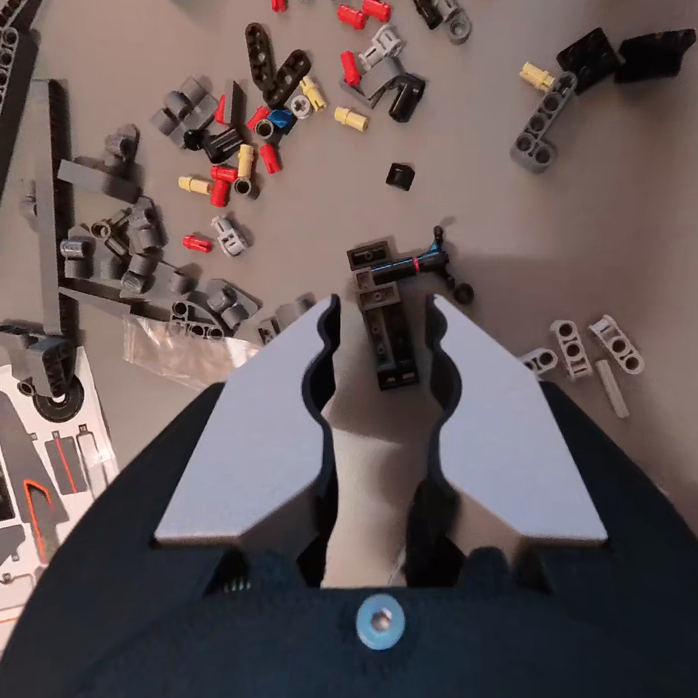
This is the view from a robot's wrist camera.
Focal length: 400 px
How far does pixel (418, 381) lie from the point of view of this shot?
(A) 156 millimeters
(B) 88 millimeters
=> A
How far does the camera sit from pixel (5, 382)?
(A) 95 millimeters
(B) 195 millimeters
(C) 46 millimeters
(D) 22 millimeters
=> B
From the camera, how far is pixel (407, 376)?
(A) 74 millimeters
(B) 158 millimeters
=> B
Which has more distance from the camera: pixel (150, 178) or pixel (445, 488)?
(A) pixel (150, 178)
(B) pixel (445, 488)
=> A
Find the depth of pixel (178, 440).
(A) 83 millimeters
(B) 142 millimeters
=> A
Tell me the distance from the camera to pixel (364, 173).
(A) 302 millimeters
(B) 1119 millimeters
(C) 581 millimeters
(D) 157 millimeters
=> D
What's the length of the vector from pixel (5, 382) to pixel (150, 178)?
(A) 113 millimeters
(B) 75 millimeters
=> A
I need the actual distance from pixel (178, 440) to pixel (364, 173), not the on-screen one.
(A) 121 millimeters
(B) 62 millimeters
=> A
